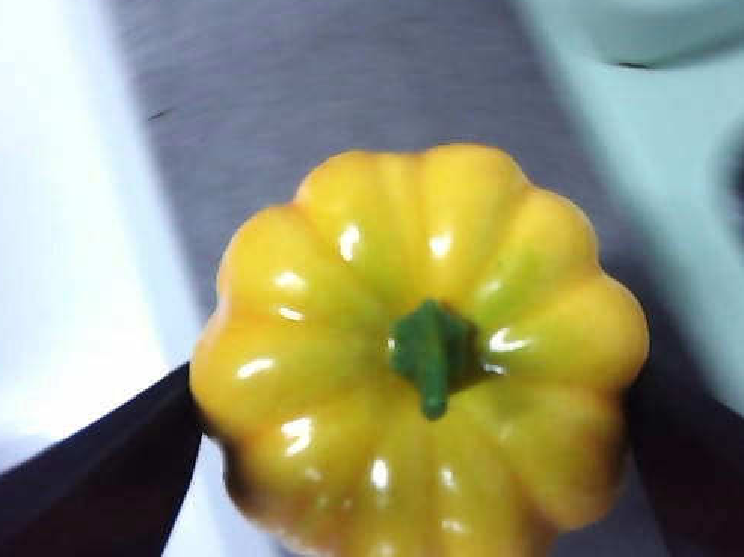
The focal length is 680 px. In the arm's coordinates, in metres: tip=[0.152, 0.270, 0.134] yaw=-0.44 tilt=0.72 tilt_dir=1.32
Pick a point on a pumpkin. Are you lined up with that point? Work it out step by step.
Pumpkin: at (423, 363)
Going straight down, the gripper lands at: (418, 380)
Gap right in the image ≈ 0.004 m
Gap up in the image ≈ 0.001 m
Image right, in the arm's axes = (cos(yaw), sin(yaw)) = (cos(-0.44), sin(-0.44)) = (0.905, -0.426)
Image up, in the arm's axes = (-sin(yaw), cos(yaw)) = (0.426, 0.905)
Move = gap right · image right + gap up · image up = 0.004 · (0.905, -0.426) + 0.001 · (0.426, 0.905) = (0.004, -0.001) m
Target = tip + move = (0.152, 0.270) + (0.004, -0.001) = (0.156, 0.269) m
Distance to move = √(0.004² + (-0.001)²) = 0.004 m
Lined up (within 0.02 m)? 0.004 < 0.02, so yes
